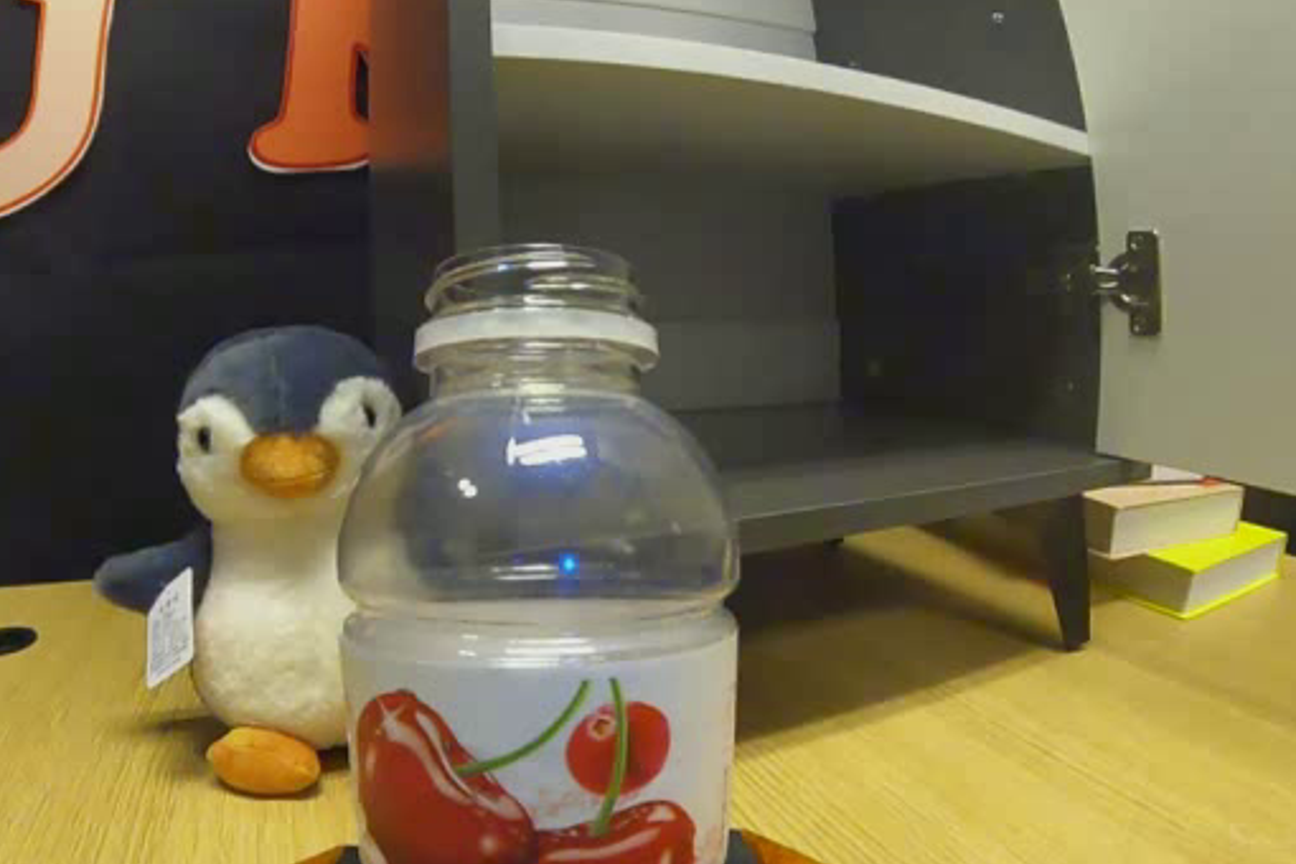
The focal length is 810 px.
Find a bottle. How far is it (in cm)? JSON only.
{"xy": [540, 758], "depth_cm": 10.3}
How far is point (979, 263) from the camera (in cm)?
43.7
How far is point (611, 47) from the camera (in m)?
0.251
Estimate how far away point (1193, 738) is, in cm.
29.1
